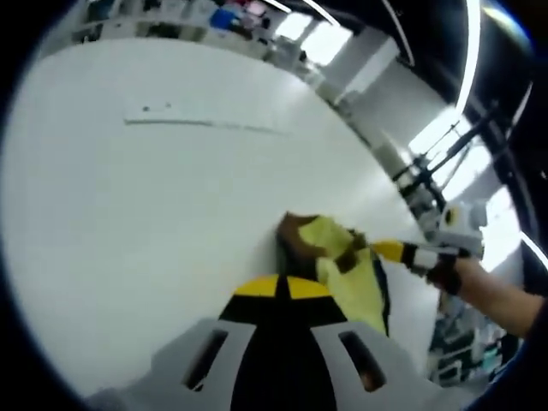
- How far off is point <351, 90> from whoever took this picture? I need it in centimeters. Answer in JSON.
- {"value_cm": 345.5}
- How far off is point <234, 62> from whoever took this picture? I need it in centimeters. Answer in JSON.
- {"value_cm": 47.1}
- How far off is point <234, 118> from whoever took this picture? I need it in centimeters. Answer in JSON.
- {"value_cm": 26.3}
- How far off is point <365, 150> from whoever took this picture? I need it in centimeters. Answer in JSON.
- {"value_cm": 60.7}
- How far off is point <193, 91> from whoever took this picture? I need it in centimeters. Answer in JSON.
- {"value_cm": 25.1}
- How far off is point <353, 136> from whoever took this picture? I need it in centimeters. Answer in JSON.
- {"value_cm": 63.0}
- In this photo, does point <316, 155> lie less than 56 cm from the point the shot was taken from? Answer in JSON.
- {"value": true}
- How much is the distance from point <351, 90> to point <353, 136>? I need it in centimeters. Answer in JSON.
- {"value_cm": 389.7}
